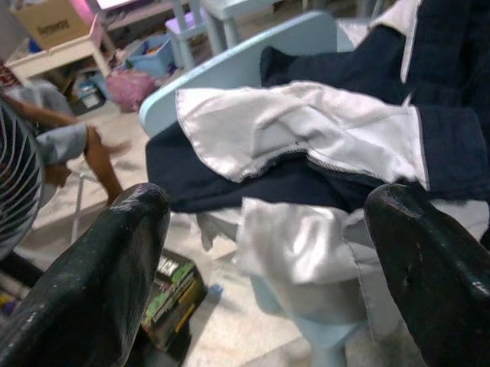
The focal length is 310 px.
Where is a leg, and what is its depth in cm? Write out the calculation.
Pixel: (97, 158)
Endpoints: (91, 169), (110, 160)
Span in pixels = sqrt((110 - 91)^2 + (169 - 160)^2) = 21 px
Physical span: about 6.3 cm
Distance = focal length * physical span / span in pixels = 310 * 6.3 / 21 = 93.0 cm
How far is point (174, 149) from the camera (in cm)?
34.5
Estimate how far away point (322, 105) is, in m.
0.255
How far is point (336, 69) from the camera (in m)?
0.365
